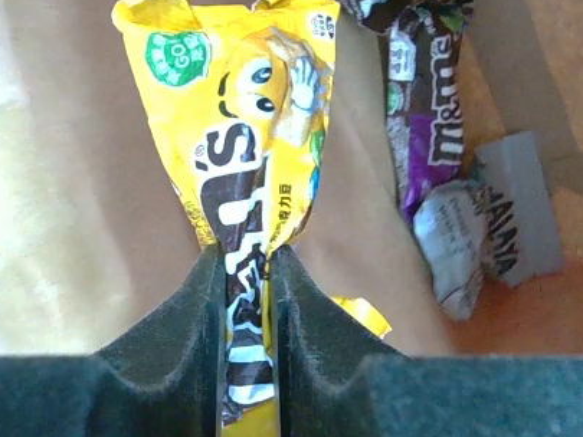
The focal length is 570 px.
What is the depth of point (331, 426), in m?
0.048
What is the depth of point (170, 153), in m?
0.136
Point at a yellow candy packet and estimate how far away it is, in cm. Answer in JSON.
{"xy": [235, 79], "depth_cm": 13.1}
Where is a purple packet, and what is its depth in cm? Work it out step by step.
Location: (423, 40)
Edge pixels: (387, 103), (460, 108)
Span in pixels = sqrt((460 - 387)^2 + (108 - 103)^2) = 73 px
True span: about 3.8 cm
Distance = focal length * true span / span in pixels = 570 * 3.8 / 73 = 29.7 cm
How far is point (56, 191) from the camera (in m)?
0.225
